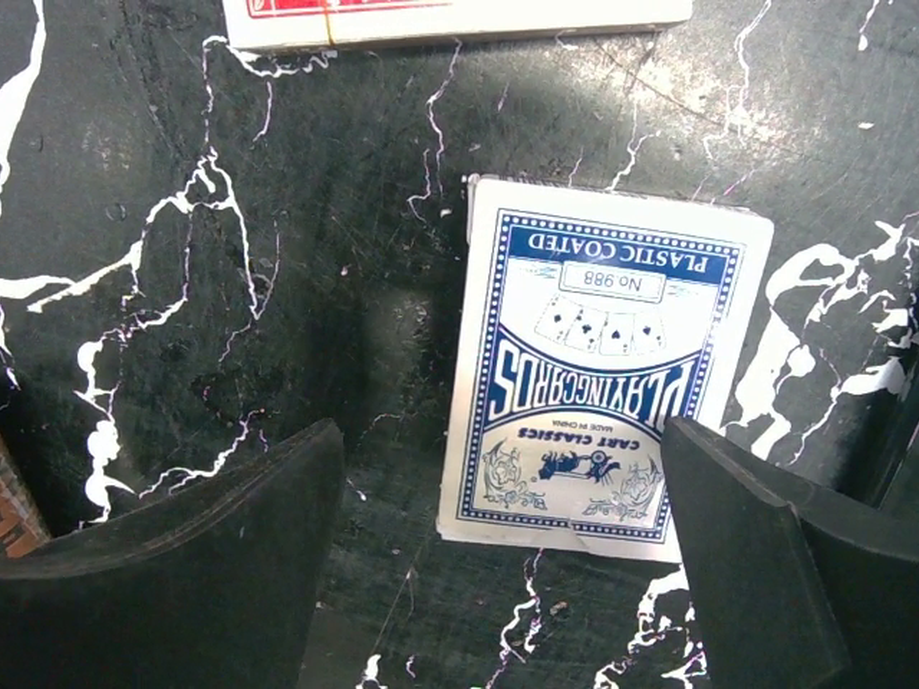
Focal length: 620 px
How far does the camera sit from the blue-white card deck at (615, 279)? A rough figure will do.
5 in from the camera.
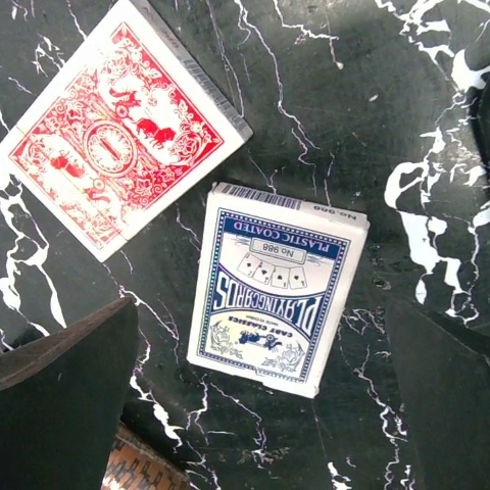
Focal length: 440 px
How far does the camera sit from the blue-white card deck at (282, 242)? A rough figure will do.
7 in from the camera.
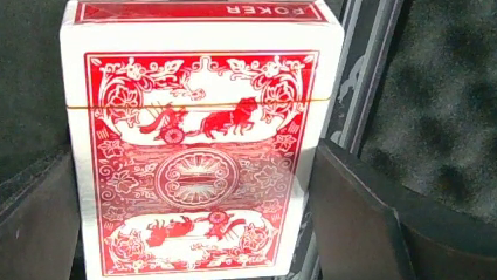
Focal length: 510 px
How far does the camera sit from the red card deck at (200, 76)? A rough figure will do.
5 in from the camera.
